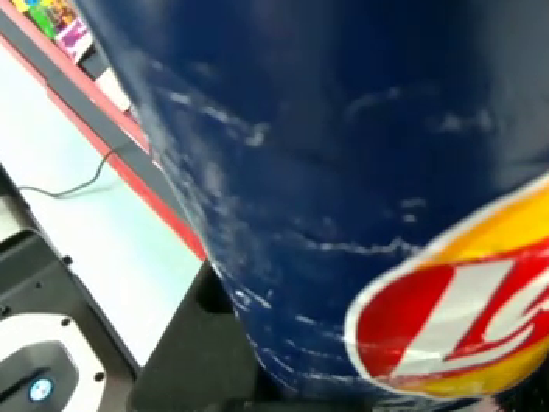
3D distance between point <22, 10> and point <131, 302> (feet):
2.3
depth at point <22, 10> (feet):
3.7
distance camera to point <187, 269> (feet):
4.4
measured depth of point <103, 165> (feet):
5.0
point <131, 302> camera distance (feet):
4.4
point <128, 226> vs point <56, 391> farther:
point <128, 226>
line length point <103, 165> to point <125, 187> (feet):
0.4
